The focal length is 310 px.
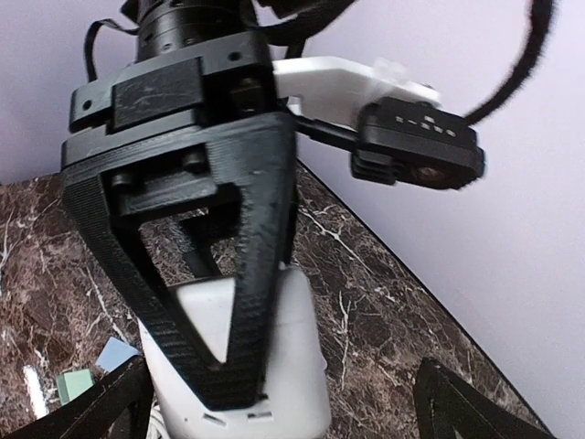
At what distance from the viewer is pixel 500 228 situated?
44.9cm

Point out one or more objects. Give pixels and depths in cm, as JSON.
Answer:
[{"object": "block", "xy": [76, 384], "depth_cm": 26.0}]

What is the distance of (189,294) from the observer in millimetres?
84

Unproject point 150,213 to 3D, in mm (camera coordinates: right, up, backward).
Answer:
(-34, 2, -75)

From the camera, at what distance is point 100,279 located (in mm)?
394

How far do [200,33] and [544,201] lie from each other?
526mm

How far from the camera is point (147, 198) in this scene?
0.243 feet

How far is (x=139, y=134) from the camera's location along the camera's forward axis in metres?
0.070

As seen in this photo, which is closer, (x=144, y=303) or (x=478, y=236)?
(x=144, y=303)

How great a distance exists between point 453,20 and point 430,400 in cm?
58.5

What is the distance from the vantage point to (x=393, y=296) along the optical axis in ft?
1.725

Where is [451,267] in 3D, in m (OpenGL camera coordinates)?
(0.321, -0.090, -0.539)

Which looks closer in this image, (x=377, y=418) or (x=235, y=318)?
(x=235, y=318)

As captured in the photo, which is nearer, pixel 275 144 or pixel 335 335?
pixel 275 144

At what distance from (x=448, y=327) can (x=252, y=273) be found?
0.560 m

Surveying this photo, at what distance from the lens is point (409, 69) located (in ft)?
1.696

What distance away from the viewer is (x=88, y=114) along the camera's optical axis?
0.074m

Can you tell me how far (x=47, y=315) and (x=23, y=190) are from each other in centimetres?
29.3
